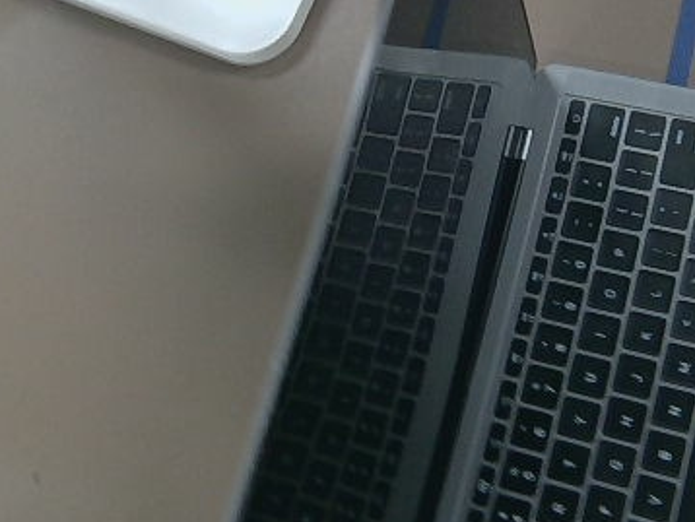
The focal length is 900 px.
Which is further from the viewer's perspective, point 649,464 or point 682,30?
point 682,30

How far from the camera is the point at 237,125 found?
1.487 ft

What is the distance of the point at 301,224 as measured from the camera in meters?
0.44

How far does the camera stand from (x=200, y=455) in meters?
0.43

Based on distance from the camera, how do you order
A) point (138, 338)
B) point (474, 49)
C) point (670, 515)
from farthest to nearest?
point (138, 338) > point (670, 515) > point (474, 49)

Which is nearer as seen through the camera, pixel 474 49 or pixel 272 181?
pixel 474 49

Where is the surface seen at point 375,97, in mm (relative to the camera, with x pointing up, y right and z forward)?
(43, 7, 235)

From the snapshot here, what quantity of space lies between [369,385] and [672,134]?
0.20 m

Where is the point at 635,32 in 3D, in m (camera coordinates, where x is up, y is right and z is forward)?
(0.110, 0.138, 0.418)

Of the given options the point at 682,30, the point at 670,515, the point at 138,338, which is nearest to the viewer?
the point at 670,515

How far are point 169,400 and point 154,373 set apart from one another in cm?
1.5

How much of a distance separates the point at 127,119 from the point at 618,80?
0.24 meters

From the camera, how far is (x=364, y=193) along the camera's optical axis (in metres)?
0.24

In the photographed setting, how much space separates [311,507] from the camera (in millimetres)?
274

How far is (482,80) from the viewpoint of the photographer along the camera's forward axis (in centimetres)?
32.8

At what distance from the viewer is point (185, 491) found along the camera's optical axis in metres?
0.43

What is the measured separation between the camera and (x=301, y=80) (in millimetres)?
450

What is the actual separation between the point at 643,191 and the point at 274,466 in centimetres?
23.6

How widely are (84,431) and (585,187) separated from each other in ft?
0.86

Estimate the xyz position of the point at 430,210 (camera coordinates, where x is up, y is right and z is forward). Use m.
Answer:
(0.017, 0.028, 0.301)

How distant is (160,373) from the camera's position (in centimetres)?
44.0

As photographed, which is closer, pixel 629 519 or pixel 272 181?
pixel 629 519

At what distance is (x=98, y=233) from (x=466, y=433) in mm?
207
